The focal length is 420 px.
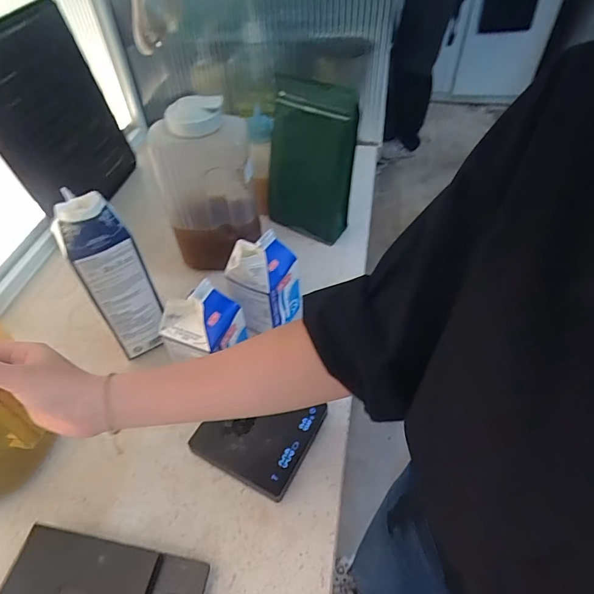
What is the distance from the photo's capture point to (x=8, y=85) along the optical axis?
64.8 cm

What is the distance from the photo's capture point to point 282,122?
2.015ft

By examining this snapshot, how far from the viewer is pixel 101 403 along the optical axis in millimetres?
325

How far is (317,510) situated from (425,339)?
0.875ft

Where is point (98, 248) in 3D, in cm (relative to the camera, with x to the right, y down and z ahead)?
(-20.7, -5.0, 44.0)

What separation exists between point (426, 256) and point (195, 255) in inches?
17.25

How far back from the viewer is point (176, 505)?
45.8cm

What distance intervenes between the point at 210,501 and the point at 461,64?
2.327m

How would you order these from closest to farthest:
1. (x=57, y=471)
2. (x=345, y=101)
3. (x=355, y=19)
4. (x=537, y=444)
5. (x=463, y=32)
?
(x=537, y=444), (x=57, y=471), (x=345, y=101), (x=355, y=19), (x=463, y=32)

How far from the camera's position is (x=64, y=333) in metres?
0.622

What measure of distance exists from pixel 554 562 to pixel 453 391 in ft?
0.397

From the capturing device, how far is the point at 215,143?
51.5 cm

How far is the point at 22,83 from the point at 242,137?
1.289ft

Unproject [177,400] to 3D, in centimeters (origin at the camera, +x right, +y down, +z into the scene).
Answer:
(-9.8, 8.4, 34.5)

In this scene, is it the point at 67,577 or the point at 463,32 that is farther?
the point at 463,32

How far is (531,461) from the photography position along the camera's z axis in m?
0.285

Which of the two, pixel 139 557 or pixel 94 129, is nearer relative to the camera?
pixel 139 557

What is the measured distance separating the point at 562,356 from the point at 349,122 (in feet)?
1.399

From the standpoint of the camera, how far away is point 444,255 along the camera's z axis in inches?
10.47

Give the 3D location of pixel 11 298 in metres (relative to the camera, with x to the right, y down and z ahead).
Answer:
(-0.432, 0.002, 0.638)

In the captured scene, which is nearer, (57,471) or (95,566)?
(95,566)

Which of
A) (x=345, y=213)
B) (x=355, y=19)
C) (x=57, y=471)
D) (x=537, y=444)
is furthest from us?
(x=355, y=19)

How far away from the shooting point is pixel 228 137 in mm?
526
